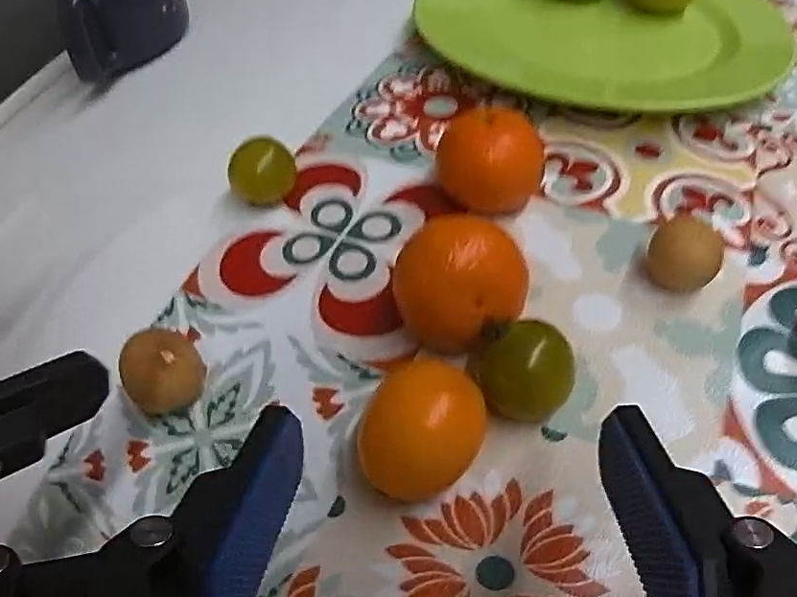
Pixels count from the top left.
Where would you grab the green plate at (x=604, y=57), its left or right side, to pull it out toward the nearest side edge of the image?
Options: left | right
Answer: right
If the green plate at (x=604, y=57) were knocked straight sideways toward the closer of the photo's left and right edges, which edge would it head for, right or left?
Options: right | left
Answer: right
